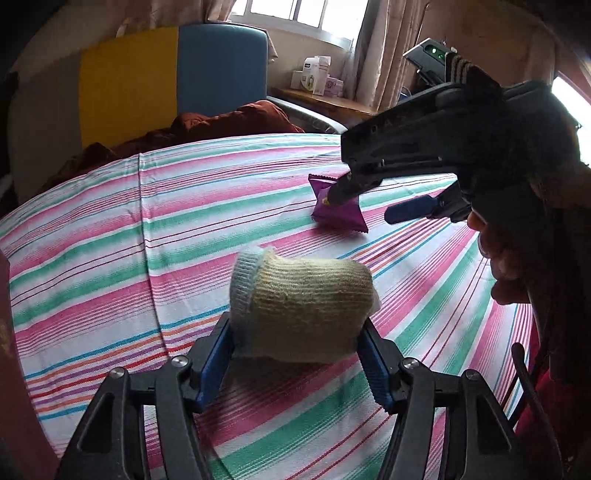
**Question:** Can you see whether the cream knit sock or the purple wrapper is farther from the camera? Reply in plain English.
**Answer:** Of the two, the cream knit sock and the purple wrapper, the farther is the purple wrapper.

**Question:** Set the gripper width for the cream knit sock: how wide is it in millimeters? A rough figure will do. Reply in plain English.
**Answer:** The span of the cream knit sock from edge to edge is 62 mm.

